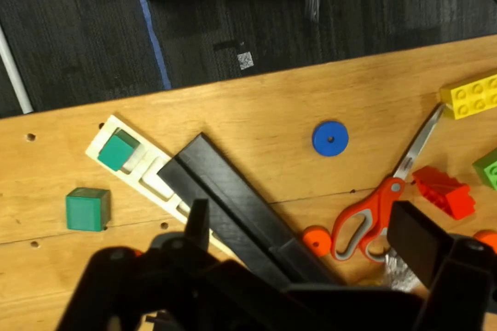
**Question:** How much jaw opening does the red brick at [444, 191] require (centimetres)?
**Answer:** 3.4 cm

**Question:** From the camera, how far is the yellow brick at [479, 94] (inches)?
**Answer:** 13.2 in

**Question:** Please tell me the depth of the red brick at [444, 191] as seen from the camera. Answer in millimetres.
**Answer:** 329 mm

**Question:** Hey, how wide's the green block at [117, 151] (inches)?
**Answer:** 1.1 in

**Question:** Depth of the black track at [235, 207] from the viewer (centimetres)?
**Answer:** 36.9 cm

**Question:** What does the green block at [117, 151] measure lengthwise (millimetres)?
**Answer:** 39 mm

